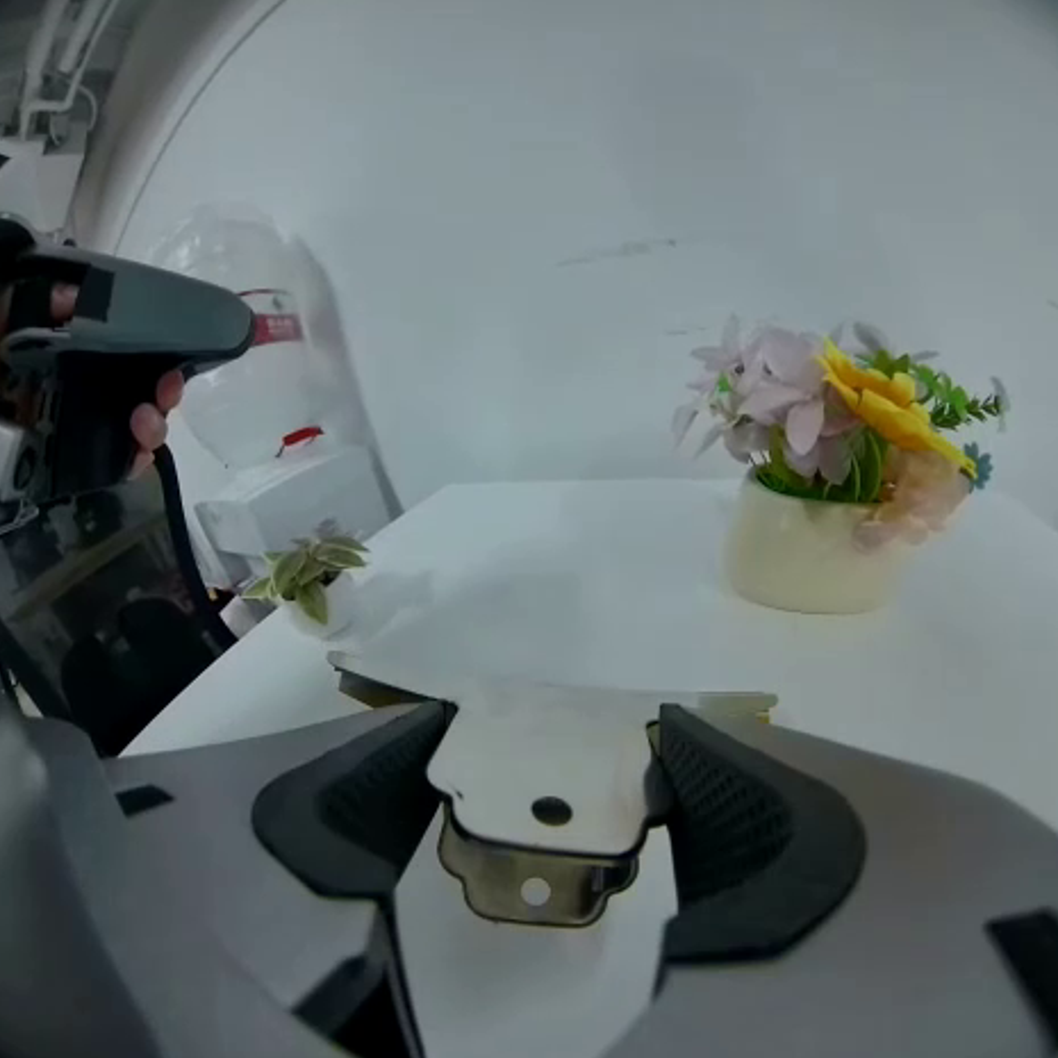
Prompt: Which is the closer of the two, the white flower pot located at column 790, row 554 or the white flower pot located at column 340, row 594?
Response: white flower pot located at column 790, row 554

